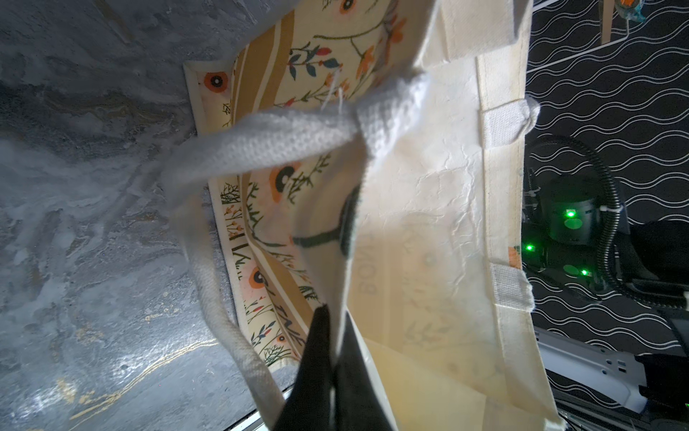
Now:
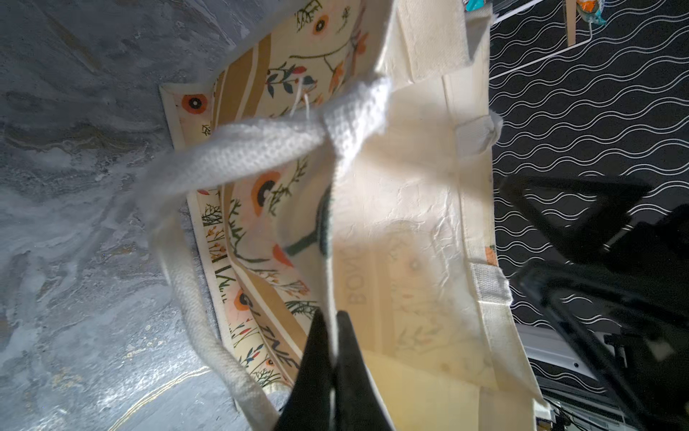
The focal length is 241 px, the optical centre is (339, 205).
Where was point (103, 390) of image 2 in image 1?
[122, 349]
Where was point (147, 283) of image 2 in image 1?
[167, 252]
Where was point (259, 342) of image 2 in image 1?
[272, 319]
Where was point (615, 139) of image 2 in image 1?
[648, 144]
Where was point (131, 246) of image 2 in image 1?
[153, 214]
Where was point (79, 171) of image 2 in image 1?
[109, 137]
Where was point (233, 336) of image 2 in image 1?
[247, 313]
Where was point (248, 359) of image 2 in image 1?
[260, 335]
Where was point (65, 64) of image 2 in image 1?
[101, 34]
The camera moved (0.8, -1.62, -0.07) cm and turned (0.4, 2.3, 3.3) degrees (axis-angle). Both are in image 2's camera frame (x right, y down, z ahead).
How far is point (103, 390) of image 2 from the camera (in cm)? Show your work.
Same point in image 1: (122, 349)
Lens distortion: small, but non-square pixels can throw off triangulation
Estimated depth: about 20.9 cm
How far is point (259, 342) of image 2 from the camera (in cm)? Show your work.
Same point in image 1: (272, 319)
Lens distortion: small, but non-square pixels can throw off triangulation
Estimated depth: about 31.1 cm
